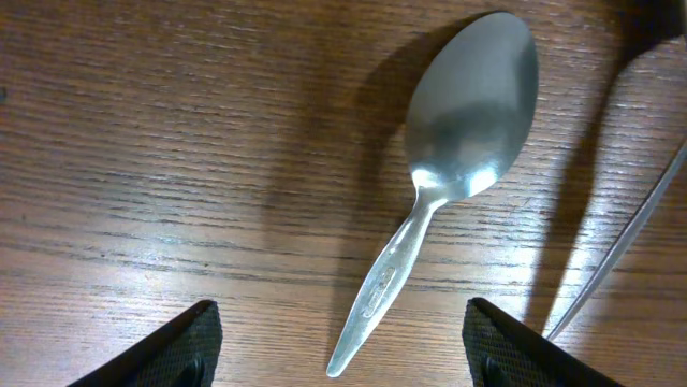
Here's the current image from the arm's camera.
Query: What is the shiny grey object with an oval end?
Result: It is a metal spoon.
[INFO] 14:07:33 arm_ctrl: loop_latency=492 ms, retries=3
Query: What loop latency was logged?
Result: The logged loop latency was 492 ms.
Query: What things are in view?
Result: A metal spoon, part of another thin metal object, a brown wood-grain surface and two dark gripper fingertips are in view.
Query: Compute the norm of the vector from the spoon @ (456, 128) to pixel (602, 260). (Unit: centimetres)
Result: 7.1 centimetres
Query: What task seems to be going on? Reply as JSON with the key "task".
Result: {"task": "possibly picking up a spoon from a wooden surface"}
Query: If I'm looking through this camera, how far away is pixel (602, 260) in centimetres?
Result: 11.2 centimetres
